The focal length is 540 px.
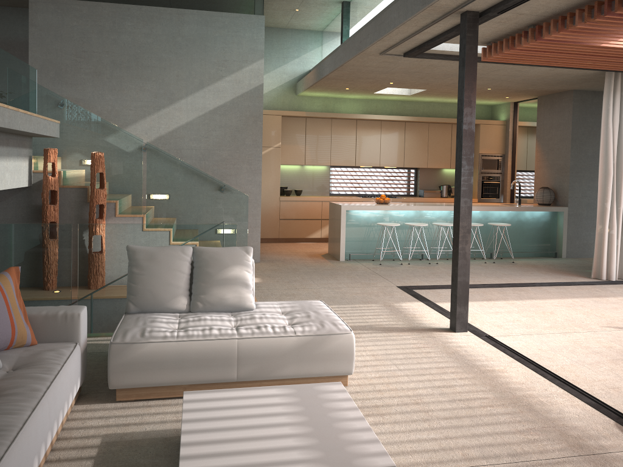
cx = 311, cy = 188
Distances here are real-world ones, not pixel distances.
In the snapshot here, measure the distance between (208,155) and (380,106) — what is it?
466 cm

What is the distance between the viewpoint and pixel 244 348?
3.47m

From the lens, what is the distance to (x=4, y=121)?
4.54 meters

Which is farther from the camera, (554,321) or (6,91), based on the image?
(554,321)

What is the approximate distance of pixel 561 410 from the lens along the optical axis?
3403 mm

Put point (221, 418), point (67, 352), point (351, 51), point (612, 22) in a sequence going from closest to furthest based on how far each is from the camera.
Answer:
point (221, 418) < point (67, 352) < point (612, 22) < point (351, 51)

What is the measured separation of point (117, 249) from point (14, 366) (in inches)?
69.0

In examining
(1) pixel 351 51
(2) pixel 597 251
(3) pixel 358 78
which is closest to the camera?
(1) pixel 351 51

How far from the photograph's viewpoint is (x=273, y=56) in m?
10.9

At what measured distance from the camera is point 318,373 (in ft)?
11.7

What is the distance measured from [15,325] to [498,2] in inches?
171

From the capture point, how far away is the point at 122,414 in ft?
10.5

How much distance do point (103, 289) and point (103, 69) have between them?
4249mm

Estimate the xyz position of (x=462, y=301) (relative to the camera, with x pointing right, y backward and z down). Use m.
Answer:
(1.39, -4.98, 1.05)

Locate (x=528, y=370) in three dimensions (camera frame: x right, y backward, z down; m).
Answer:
(1.65, -4.09, 1.38)

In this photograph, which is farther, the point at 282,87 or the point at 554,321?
the point at 282,87

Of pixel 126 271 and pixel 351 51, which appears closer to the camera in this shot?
pixel 126 271

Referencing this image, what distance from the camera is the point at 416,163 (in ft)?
36.8

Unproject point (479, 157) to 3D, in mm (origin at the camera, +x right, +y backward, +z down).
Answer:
(3517, -11282, -655)

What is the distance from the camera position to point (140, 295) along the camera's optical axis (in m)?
3.94

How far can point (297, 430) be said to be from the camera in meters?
2.56

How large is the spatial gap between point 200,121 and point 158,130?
624 mm

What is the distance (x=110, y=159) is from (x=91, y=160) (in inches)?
11.7
